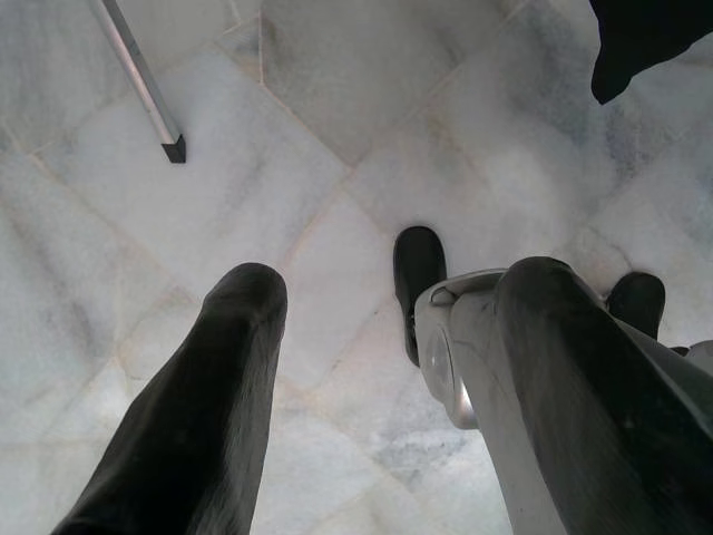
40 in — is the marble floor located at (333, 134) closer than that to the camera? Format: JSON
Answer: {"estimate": true}
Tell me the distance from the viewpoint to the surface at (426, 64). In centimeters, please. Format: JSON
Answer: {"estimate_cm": 57.8}
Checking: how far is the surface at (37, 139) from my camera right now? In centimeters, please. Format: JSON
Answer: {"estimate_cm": 60.9}
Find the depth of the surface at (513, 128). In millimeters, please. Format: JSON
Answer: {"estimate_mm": 587}
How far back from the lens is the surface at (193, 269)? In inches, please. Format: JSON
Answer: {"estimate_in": 24.6}
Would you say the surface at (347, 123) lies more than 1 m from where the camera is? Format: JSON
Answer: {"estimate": false}
